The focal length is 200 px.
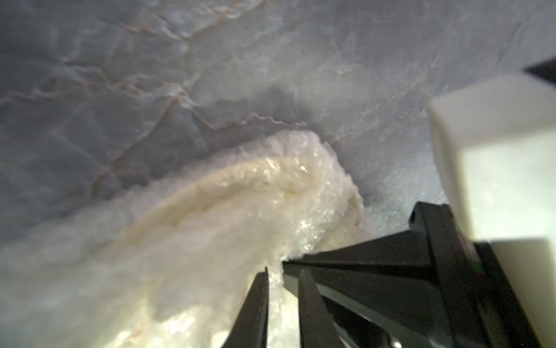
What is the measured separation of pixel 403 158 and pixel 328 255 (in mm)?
123

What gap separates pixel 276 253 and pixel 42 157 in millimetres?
94

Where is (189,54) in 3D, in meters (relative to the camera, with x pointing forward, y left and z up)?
(0.067, 0.030, 0.038)

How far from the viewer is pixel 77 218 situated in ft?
0.23

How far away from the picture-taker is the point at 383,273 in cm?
9.1

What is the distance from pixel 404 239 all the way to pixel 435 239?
1.2cm

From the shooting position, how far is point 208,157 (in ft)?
0.28

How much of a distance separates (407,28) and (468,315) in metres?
0.13

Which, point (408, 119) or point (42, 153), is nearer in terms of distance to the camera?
point (42, 153)

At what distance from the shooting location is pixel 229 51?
0.239ft

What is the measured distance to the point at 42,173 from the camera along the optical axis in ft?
0.20

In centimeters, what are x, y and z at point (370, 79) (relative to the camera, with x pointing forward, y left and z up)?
(11.5, -5.4, 5.1)

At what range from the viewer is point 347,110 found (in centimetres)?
11.7

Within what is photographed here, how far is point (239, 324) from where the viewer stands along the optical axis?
65 millimetres

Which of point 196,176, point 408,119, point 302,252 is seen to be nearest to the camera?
point 196,176

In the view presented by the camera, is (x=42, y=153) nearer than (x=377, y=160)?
Yes

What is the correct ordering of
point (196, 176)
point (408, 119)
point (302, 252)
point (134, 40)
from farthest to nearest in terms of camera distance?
1. point (408, 119)
2. point (302, 252)
3. point (196, 176)
4. point (134, 40)

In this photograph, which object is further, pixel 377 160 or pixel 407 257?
pixel 377 160

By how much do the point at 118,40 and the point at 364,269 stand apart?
123mm

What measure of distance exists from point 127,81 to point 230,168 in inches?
1.79

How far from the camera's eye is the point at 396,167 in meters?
0.17

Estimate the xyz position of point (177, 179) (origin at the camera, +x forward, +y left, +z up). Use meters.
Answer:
(0.082, 0.041, -0.002)

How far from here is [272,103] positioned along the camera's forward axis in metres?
0.09
